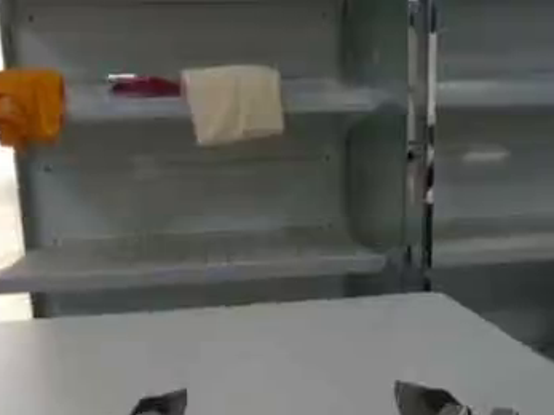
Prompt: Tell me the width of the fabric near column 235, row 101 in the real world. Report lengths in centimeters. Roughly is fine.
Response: Roughly 20 cm.

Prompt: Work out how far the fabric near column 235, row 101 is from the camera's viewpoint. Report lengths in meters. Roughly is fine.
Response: Roughly 1.12 m.

